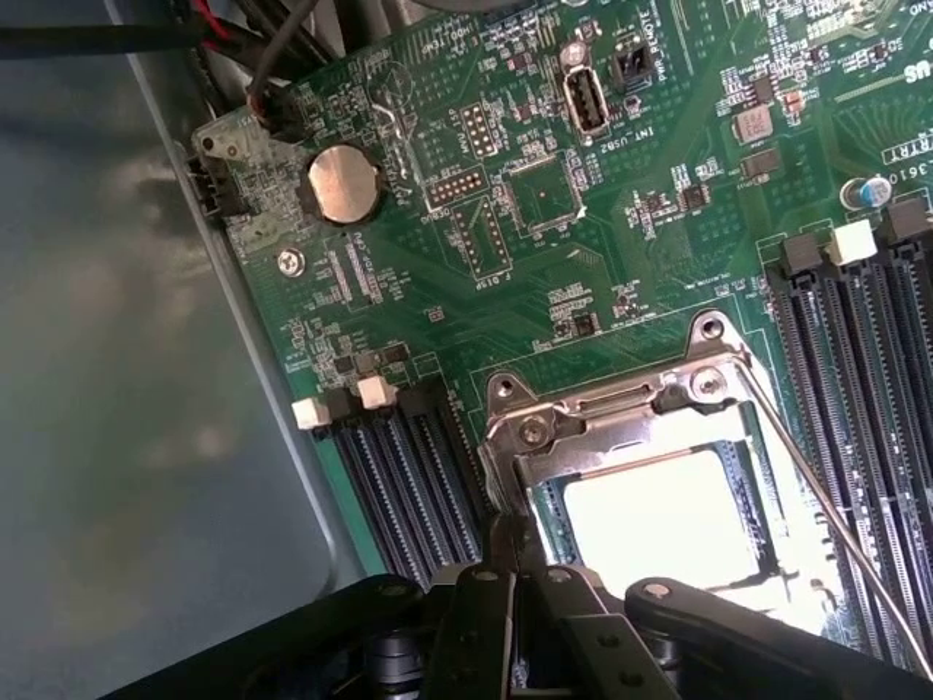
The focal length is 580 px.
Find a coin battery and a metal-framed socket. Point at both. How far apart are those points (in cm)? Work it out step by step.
Coin battery: at (343, 184), depth: about 15.2 cm
Metal-framed socket: at (613, 416), depth: about 15.1 cm
Difference across the image: about 9.4 cm
Depth difference = 15.2 - 15.1 = 0.1 cm
Distance = sqrt(difference across the image^2 + depth difference^2) = sqrt(9.4^2 + 0.1^2) = 9.4 cm
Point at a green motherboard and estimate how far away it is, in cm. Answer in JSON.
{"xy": [481, 247], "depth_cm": 15.4}
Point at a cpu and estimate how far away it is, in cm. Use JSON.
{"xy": [664, 515], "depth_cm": 15.3}
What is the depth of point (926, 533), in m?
0.145
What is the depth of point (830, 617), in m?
0.156
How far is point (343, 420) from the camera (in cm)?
15.6
